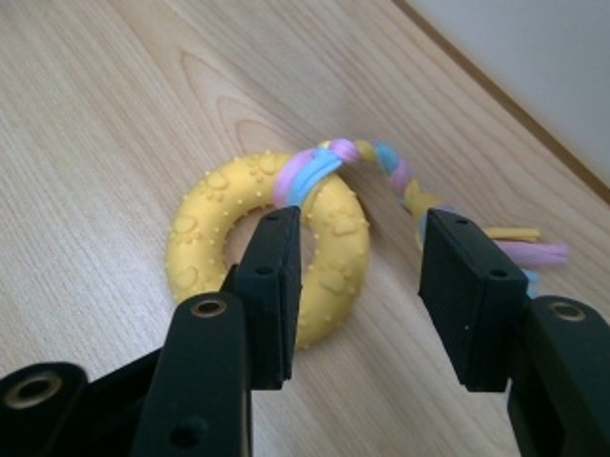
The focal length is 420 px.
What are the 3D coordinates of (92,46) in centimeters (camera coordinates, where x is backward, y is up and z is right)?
(-19.3, 8.3, -9.6)

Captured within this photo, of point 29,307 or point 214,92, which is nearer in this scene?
point 29,307

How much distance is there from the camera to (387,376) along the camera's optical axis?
0.14m

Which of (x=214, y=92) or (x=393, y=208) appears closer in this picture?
(x=393, y=208)

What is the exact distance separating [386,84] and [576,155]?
7.9 cm

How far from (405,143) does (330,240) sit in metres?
0.06

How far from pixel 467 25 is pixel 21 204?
188 mm

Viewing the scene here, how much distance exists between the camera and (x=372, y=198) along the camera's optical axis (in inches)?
6.18

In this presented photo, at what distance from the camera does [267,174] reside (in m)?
0.14

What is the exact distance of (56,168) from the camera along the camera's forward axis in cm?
17.3

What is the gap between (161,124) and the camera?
0.18 meters

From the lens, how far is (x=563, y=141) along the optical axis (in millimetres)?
147

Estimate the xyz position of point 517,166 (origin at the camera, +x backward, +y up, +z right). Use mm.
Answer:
(-156, 24, 83)

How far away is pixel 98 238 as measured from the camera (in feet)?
0.53

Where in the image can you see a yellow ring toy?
(203,229)

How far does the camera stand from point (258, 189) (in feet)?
0.47

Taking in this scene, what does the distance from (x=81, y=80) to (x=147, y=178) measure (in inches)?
2.38

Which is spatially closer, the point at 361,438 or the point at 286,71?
the point at 361,438
